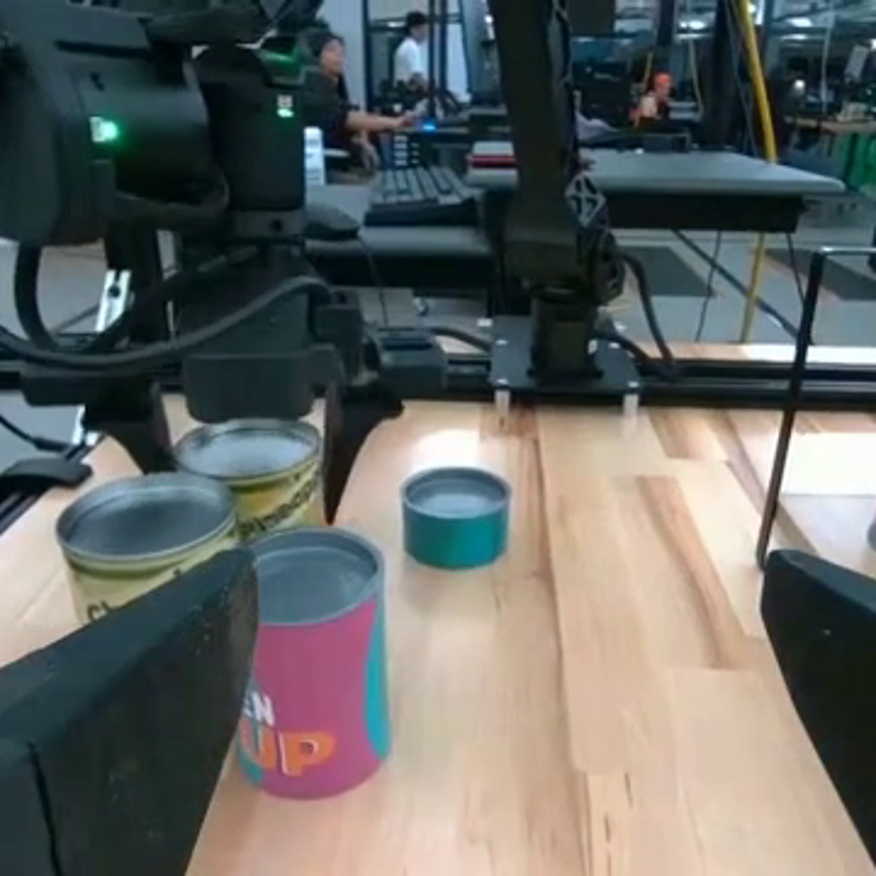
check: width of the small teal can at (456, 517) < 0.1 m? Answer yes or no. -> yes
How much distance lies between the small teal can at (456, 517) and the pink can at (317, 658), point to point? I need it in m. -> 0.173 m
